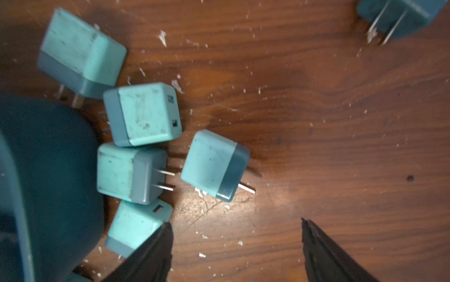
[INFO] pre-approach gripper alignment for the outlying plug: left 0.6 in, up 0.9 in
